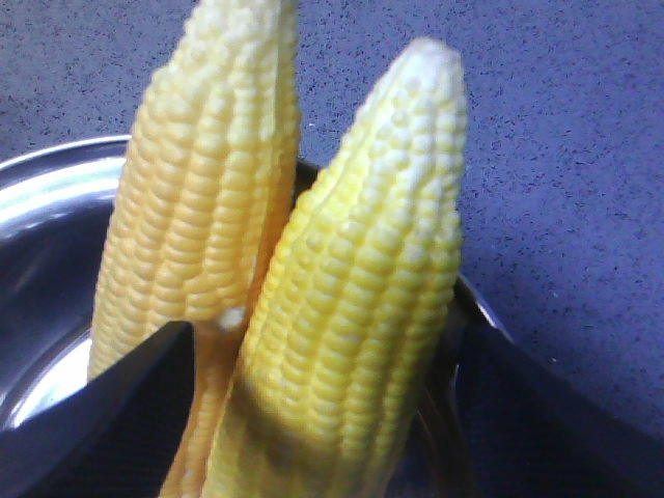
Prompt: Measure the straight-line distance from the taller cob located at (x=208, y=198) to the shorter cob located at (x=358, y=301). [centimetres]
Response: The direct distance between the taller cob located at (x=208, y=198) and the shorter cob located at (x=358, y=301) works out to 3.9 centimetres.

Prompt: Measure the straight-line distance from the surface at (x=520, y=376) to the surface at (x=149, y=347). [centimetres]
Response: The direct distance between the surface at (x=520, y=376) and the surface at (x=149, y=347) works out to 7.0 centimetres.

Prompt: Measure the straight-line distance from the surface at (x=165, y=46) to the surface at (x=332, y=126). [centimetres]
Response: The direct distance between the surface at (x=165, y=46) and the surface at (x=332, y=126) works out to 13.6 centimetres.

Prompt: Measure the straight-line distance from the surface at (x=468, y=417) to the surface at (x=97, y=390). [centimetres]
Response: The direct distance between the surface at (x=468, y=417) and the surface at (x=97, y=390) works out to 7.8 centimetres.

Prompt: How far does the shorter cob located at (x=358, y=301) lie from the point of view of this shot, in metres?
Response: The shorter cob located at (x=358, y=301) has a depth from the camera of 0.102 metres.

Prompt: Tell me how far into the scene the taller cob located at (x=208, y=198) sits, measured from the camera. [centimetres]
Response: The taller cob located at (x=208, y=198) lies at roughly 11.1 centimetres from the camera.

